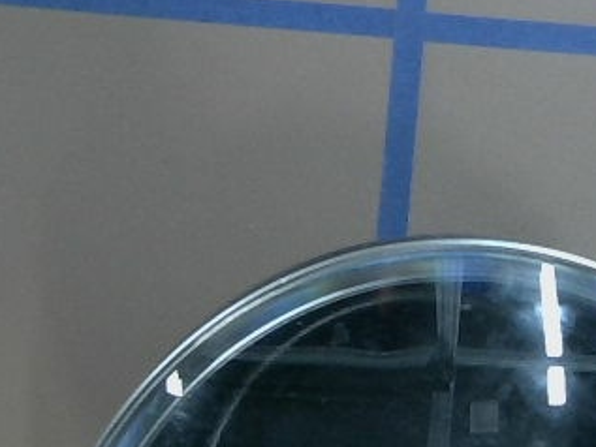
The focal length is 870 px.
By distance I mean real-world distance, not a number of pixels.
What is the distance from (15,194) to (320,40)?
0.368 ft

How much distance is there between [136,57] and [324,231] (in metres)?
0.086

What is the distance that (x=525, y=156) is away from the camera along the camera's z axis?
0.284m

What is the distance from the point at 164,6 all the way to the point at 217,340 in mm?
124

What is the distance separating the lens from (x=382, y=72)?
0.291 meters

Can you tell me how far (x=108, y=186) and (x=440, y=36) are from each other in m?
0.121

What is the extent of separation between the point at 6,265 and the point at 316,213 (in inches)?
4.02

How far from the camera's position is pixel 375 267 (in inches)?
9.22

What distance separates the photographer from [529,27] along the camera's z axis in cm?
28.7

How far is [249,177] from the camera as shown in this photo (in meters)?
0.293

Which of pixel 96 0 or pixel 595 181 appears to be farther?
pixel 96 0

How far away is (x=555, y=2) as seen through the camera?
0.287 metres

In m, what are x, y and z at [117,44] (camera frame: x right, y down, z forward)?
(-0.059, -0.060, 0.302)

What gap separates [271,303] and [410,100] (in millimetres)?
93

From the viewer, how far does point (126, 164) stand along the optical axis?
29.8 centimetres

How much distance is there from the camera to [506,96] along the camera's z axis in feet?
0.940

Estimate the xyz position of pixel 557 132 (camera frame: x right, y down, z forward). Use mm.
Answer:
(86, -31, 284)

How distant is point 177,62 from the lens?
0.981 ft

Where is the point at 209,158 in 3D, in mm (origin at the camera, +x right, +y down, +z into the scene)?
(-29, -21, 295)
